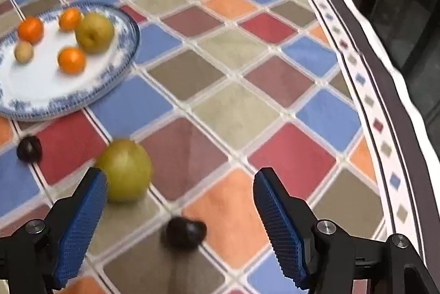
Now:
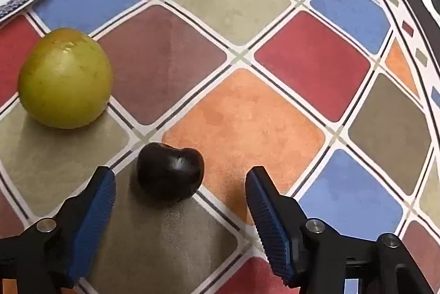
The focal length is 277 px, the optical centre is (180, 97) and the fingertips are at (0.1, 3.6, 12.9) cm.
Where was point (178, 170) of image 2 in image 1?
[190, 231]
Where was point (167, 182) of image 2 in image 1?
[183, 238]
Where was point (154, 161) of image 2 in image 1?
[176, 226]
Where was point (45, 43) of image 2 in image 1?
[114, 148]
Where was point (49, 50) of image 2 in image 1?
[117, 153]
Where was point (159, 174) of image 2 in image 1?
[178, 234]
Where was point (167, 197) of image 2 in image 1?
[182, 248]
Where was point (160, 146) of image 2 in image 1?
[180, 217]
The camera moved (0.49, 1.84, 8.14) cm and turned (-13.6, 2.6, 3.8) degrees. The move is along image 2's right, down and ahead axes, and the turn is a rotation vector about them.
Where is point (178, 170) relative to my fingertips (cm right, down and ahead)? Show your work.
Same point in image 1: (190, 231)
Lens distortion: too large to triangulate
Estimated depth: about 11.0 cm
Right of the camera = (x - centre x) * depth / focal length = (178 - 180) * 11.0 / 277 = -0.1 cm
Down from the camera = (y - centre y) * depth / focal length = (170 - 97) * 11.0 / 277 = 2.9 cm
Offset = (right, down, depth) - fingertips = (-0.1, 2.9, 11.0) - (0.1, 3.6, 12.9) = (-0.2, -0.7, -1.9) cm
Between the fingers? maybe
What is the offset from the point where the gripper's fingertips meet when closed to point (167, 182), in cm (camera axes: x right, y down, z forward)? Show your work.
Same point in image 1: (183, 238)
Lens distortion: too large to triangulate
Estimated depth: about 11.1 cm
Right of the camera = (x - centre x) * depth / focal length = (167 - 180) * 11.1 / 277 = -0.5 cm
Down from the camera = (y - centre y) * depth / focal length = (182 - 97) * 11.1 / 277 = 3.4 cm
Offset = (right, down, depth) - fingertips = (-0.5, 3.4, 11.1) - (0.1, 3.6, 12.9) = (-0.6, -0.2, -1.8) cm
Between the fingers? yes
